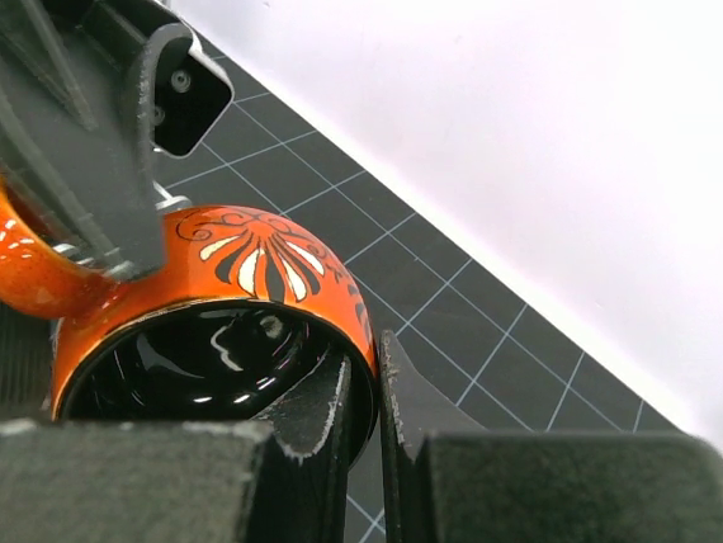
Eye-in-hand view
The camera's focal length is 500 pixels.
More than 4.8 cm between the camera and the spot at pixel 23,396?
Yes
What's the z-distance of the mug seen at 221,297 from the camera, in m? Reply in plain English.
The distance between the lens and the mug seen at 221,297 is 0.100 m.
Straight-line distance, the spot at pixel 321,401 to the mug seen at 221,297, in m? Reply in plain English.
The distance from the spot at pixel 321,401 to the mug seen at 221,297 is 0.029 m.
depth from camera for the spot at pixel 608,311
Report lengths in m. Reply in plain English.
The spot at pixel 608,311 is at a depth of 0.675 m.
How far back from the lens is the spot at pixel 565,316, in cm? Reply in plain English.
Measured from the camera, the spot at pixel 565,316 is 71.2 cm away.
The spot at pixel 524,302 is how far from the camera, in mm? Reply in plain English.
Along the camera's viewing axis, the spot at pixel 524,302 is 720 mm out.
